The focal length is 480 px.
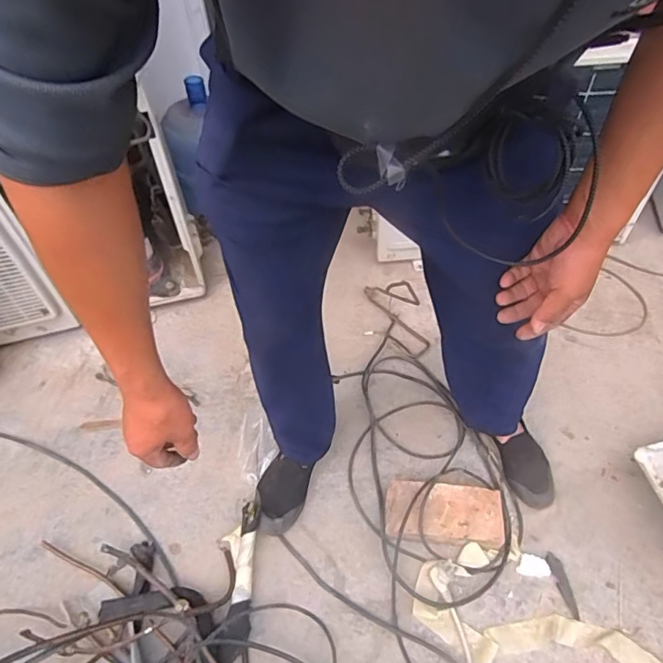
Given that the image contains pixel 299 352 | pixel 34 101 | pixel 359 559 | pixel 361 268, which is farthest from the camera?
pixel 361 268

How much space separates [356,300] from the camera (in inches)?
58.54

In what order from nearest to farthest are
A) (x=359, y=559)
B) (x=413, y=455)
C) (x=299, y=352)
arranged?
(x=299, y=352) → (x=359, y=559) → (x=413, y=455)

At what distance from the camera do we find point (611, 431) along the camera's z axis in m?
1.148

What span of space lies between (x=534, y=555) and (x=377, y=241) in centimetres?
96.4

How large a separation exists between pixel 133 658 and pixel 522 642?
0.705 metres

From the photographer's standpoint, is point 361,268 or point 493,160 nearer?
point 493,160

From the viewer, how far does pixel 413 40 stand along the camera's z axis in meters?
0.246

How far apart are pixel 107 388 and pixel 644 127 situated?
127.4 cm

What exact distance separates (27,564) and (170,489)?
306mm

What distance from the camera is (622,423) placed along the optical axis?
1.161 metres

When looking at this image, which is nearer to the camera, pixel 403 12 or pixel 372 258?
pixel 403 12

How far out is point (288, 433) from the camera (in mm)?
909

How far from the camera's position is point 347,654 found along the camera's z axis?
860mm

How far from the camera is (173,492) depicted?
3.612 ft

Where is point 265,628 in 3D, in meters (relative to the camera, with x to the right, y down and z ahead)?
(-0.126, 0.568, 0.897)

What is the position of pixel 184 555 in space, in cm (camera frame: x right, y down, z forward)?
(-30.5, 46.8, 99.3)

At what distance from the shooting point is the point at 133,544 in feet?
3.291

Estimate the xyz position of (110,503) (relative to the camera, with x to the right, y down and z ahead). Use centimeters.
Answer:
(-49.6, 38.9, 108.2)

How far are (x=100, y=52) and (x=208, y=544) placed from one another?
0.959 m

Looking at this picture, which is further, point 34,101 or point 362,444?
point 362,444

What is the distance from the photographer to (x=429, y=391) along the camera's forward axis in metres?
1.220

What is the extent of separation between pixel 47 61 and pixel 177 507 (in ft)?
3.289
